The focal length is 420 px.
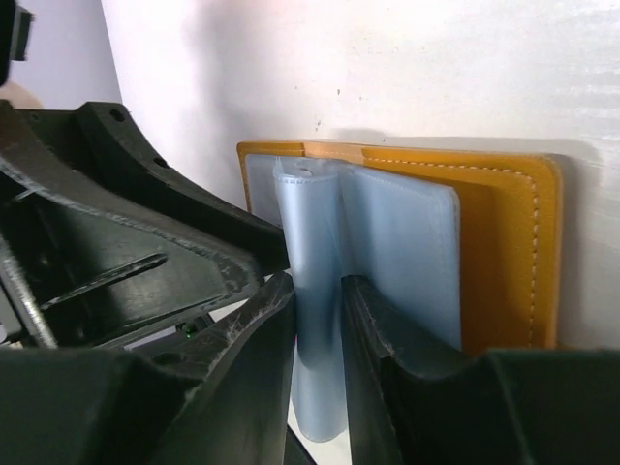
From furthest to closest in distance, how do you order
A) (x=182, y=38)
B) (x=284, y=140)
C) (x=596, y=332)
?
(x=182, y=38) → (x=284, y=140) → (x=596, y=332)

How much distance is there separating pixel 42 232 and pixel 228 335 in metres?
0.112

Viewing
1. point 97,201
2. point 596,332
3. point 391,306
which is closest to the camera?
point 596,332

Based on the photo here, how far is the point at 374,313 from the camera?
100 millimetres

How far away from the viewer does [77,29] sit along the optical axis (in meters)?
0.515

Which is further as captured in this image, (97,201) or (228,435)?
(97,201)

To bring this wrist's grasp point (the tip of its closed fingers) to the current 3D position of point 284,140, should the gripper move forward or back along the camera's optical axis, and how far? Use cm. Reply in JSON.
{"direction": "forward", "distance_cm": 2.7}

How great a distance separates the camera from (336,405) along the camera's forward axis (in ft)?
0.464

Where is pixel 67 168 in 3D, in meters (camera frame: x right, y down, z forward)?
(-0.086, -0.023, 0.151)

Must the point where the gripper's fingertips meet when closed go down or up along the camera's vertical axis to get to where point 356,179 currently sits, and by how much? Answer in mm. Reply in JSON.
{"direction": "up", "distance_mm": 33}

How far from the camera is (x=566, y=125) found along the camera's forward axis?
77 millimetres

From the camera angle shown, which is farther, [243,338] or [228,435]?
[243,338]

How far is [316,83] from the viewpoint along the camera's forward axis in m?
0.146

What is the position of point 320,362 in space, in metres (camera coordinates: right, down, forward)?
(0.003, 0.042, 0.134)

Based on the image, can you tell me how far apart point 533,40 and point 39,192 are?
14.9 cm

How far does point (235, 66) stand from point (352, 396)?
15.8 cm

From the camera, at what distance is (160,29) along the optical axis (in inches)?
11.65

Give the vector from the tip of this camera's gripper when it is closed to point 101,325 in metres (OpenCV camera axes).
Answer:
(-0.083, 0.018, 0.012)

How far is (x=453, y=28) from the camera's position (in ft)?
0.305

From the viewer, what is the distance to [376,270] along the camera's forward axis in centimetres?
12.1

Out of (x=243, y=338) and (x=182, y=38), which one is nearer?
(x=243, y=338)

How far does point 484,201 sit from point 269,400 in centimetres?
6.5

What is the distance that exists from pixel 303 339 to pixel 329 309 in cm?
1.3

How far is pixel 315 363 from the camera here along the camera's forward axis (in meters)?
0.135

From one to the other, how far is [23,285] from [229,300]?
0.073 meters

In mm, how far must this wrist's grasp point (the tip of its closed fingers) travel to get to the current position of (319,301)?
22

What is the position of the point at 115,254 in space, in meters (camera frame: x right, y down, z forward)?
(-0.071, 0.008, 0.155)
